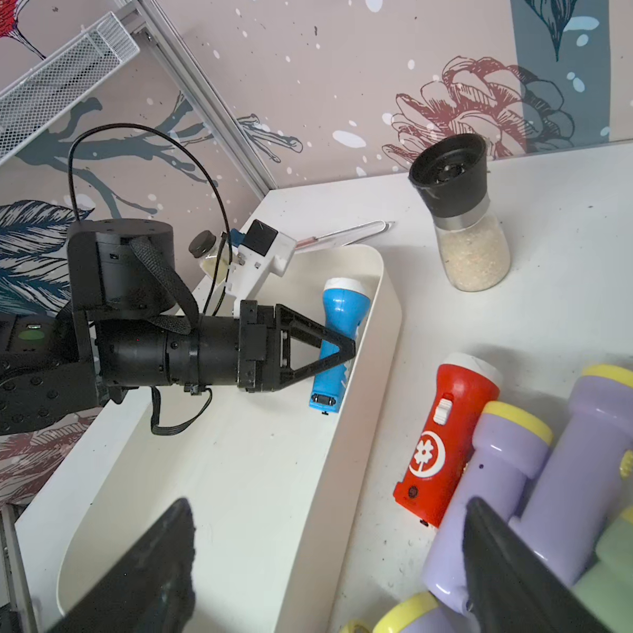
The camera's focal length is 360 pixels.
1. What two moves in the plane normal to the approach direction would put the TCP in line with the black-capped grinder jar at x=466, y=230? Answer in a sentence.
The move is 12.0 centimetres right and 0.8 centimetres up.
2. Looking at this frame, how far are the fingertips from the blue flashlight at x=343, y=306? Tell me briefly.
approx 24.0 centimetres
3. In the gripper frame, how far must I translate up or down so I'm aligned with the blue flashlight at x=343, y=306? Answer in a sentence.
In gripper coordinates, the vertical correction needed to align with the blue flashlight at x=343, y=306 is 5.4 centimetres down.
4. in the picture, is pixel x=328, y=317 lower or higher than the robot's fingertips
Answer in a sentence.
Pixel x=328, y=317 is higher in the picture.
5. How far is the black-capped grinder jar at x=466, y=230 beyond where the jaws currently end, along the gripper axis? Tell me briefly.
Around 25.1 centimetres to go.
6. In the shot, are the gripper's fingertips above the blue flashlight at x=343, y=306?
No.
